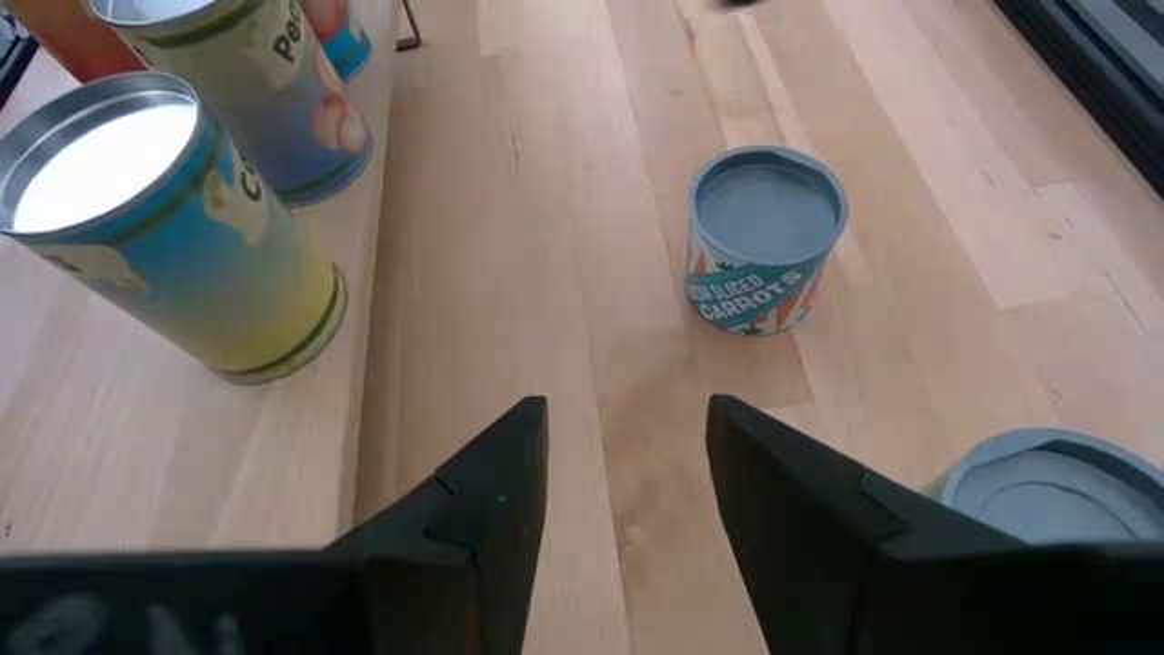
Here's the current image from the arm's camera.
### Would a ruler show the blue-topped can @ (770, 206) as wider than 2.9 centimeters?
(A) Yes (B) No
A

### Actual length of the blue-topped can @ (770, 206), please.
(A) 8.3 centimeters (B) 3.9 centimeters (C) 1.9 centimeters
A

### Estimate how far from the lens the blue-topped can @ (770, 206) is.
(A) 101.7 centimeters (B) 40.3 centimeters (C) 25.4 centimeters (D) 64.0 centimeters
C

